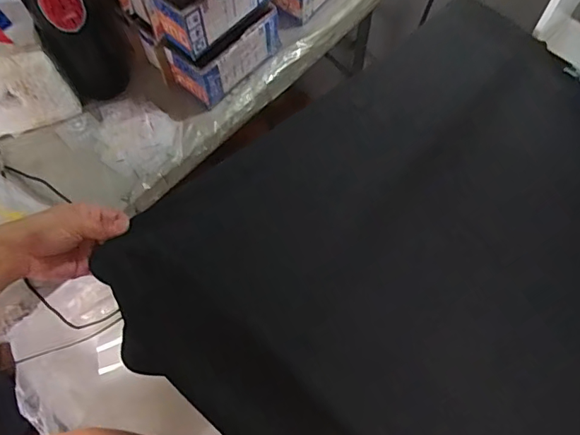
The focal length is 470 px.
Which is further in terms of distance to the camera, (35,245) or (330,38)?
(330,38)

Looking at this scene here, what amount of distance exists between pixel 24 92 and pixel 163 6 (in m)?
0.22

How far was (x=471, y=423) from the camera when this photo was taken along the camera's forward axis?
0.42 metres

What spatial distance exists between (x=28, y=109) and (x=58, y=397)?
0.62 metres

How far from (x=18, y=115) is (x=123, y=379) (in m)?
0.60

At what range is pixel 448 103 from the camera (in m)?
0.56

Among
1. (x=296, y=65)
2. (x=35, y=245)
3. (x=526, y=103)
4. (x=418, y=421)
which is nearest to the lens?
(x=418, y=421)

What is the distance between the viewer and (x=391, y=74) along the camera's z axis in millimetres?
576

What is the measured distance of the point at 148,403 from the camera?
1045mm

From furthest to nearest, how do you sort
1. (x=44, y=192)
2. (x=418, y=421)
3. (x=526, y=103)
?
(x=44, y=192) > (x=526, y=103) > (x=418, y=421)

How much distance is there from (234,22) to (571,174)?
0.48 metres

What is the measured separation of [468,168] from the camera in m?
0.54

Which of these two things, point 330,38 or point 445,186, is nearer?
point 445,186

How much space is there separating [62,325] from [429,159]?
784 millimetres

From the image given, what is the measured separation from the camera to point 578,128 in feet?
1.80

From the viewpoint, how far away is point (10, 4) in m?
0.68

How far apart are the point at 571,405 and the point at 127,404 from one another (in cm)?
90.8

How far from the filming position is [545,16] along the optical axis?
63.6 centimetres

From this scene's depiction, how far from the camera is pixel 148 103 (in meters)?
0.75

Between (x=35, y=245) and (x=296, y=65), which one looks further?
(x=296, y=65)

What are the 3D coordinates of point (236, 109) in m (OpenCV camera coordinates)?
(-0.080, -0.163, 0.750)

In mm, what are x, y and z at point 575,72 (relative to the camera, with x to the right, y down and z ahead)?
(362, -182, 606)

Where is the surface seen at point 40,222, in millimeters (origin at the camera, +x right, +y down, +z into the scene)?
(-259, 7, 510)
